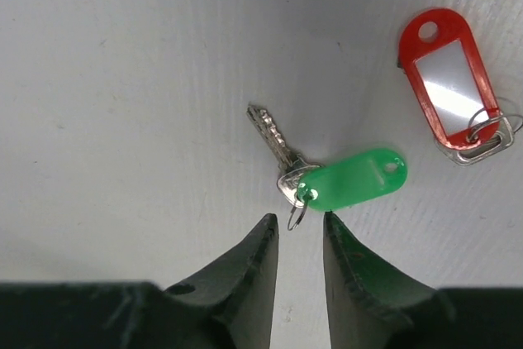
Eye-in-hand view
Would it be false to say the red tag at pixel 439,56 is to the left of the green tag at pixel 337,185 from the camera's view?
Yes
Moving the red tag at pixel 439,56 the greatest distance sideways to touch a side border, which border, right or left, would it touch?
Left
